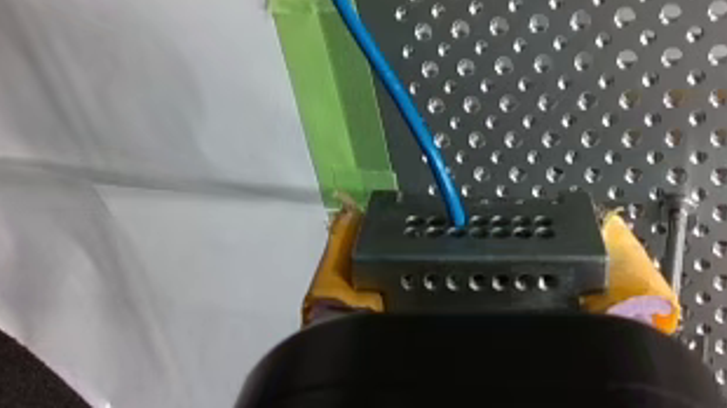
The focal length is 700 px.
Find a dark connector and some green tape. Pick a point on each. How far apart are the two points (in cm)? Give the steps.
Dark connector: at (477, 252), depth ~ 11.9 cm
Green tape: at (322, 57), depth ~ 38.1 cm
Gap in the image plane ~ 10.3 cm
Depth gap = 38.1 - 11.9 = 26.2 cm
Distance = sqrt(gap in the image plane**2 + depth gap**2) = sqrt(10.3**2 + 26.2**2) = 28.2 cm
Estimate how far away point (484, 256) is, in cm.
11.8
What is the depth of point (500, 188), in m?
0.380
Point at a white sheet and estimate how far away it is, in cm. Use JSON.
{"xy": [118, 80], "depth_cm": 44.4}
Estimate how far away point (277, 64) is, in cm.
39.3
